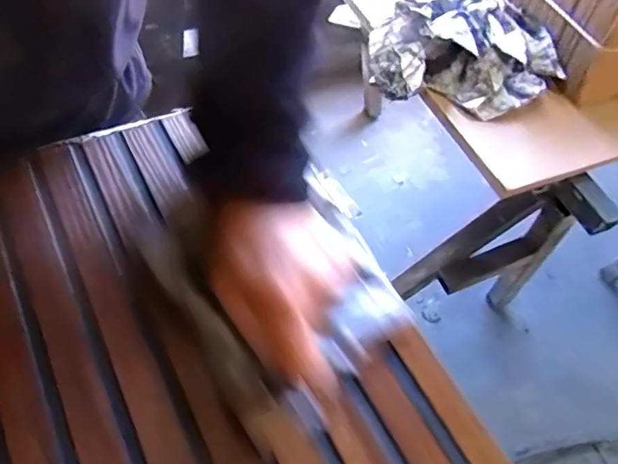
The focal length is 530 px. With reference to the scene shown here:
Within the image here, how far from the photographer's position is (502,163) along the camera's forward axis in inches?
38.93

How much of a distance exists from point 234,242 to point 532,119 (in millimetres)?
759

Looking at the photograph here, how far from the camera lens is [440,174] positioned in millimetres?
1629

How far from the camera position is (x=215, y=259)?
0.300 metres

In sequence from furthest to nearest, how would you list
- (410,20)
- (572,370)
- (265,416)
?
(572,370)
(410,20)
(265,416)

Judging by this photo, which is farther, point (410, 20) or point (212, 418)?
point (410, 20)

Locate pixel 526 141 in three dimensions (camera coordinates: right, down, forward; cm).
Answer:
(33.8, -15.3, 93.9)

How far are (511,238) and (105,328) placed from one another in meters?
0.841

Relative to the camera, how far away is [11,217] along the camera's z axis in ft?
1.070

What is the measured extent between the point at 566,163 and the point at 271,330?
748 millimetres

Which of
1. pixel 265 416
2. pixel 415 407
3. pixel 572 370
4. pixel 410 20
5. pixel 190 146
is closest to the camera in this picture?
pixel 265 416

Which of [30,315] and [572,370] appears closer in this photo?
[30,315]

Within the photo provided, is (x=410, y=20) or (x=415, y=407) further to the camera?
(x=410, y=20)

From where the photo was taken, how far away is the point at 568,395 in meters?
1.538

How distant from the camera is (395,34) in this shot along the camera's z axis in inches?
35.10

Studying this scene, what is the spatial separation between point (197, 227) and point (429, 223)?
1.328 meters

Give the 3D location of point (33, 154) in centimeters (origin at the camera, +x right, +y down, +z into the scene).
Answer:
(-20.2, -5.7, 35.6)

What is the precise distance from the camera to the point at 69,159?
0.360 meters

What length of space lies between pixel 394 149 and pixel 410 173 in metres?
0.089

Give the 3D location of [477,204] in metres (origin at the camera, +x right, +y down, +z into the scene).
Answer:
(0.432, -0.083, 1.556)

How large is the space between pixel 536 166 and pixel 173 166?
2.373 ft

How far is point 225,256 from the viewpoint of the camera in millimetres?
297

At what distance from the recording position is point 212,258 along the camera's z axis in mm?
301
